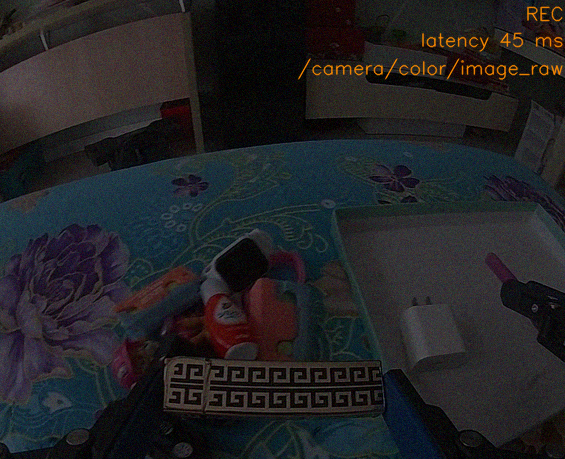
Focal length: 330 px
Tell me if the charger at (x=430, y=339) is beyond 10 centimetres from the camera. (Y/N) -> Y
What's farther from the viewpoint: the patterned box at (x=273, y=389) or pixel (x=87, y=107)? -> pixel (x=87, y=107)
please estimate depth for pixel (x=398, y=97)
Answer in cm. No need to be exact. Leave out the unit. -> 133
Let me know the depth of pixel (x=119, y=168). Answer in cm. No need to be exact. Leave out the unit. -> 106
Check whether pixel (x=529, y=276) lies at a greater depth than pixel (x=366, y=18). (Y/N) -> N
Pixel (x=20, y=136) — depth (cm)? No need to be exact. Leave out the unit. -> 112
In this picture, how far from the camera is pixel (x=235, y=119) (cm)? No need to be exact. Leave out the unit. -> 124
